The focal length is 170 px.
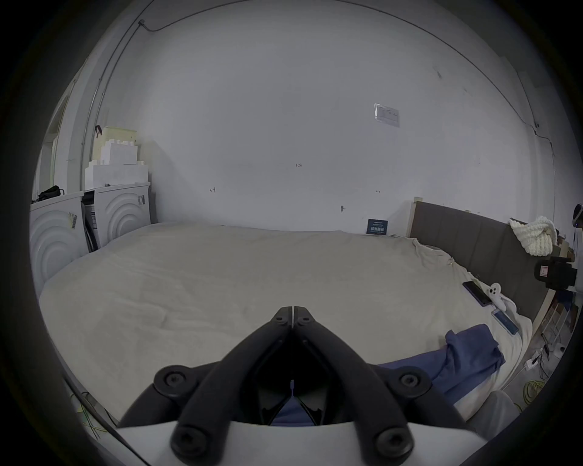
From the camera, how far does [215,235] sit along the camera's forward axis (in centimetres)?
94.2

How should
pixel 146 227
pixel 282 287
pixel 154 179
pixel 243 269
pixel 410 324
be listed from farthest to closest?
pixel 154 179, pixel 146 227, pixel 243 269, pixel 282 287, pixel 410 324

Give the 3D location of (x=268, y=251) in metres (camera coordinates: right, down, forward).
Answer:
(-0.105, 0.083, 0.774)

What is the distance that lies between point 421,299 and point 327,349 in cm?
58.7

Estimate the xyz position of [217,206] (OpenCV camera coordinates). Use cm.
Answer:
(-57.6, -21.1, 124.1)

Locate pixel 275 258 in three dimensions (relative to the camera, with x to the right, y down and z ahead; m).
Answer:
(-0.067, 0.103, 0.712)

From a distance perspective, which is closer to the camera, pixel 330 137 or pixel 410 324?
pixel 410 324

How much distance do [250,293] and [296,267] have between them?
0.762ft

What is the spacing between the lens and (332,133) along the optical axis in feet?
3.53

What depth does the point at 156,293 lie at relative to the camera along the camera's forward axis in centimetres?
38.9

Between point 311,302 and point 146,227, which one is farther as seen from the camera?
point 146,227

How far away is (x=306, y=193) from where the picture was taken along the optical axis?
1201mm

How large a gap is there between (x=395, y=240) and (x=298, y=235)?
0.68 m

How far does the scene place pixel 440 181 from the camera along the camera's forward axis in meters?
1.11

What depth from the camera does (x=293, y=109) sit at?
103.3 cm

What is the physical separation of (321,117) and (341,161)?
35.8 centimetres

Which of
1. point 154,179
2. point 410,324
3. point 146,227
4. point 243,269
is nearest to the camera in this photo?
point 410,324

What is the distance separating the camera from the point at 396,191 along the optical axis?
1.17m

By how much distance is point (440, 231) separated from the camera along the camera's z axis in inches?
31.49

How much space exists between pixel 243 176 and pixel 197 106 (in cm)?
76.5

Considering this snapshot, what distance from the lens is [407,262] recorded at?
704 millimetres

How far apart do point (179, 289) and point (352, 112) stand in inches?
56.97

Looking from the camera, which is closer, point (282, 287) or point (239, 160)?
point (282, 287)
